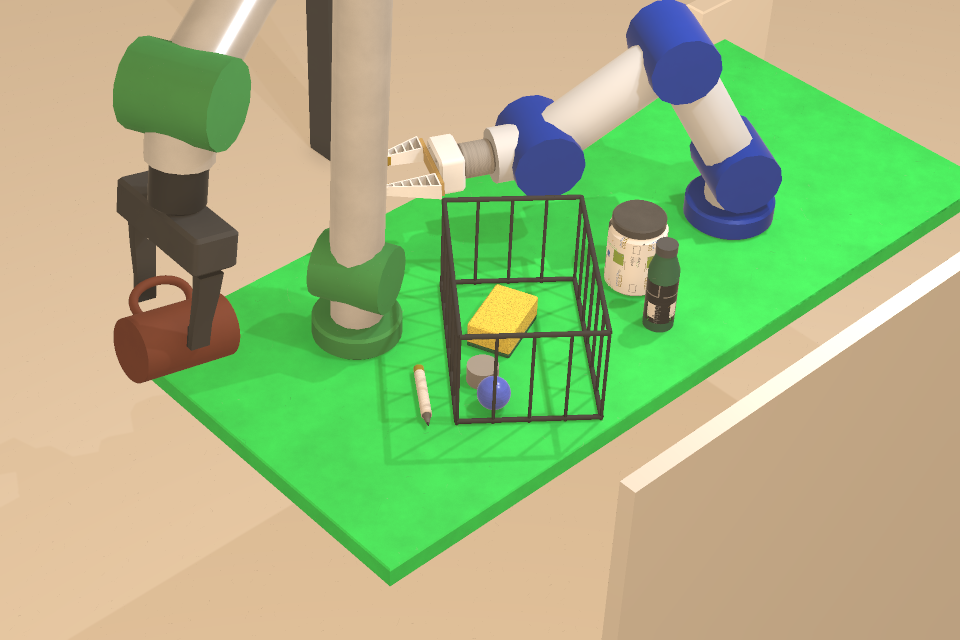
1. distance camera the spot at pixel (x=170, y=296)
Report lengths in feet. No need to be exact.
13 ft
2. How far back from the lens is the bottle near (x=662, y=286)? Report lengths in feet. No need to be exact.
8 ft
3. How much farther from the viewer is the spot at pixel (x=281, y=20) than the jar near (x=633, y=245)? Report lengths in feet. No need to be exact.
8 ft
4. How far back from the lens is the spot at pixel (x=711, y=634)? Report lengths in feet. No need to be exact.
7 ft
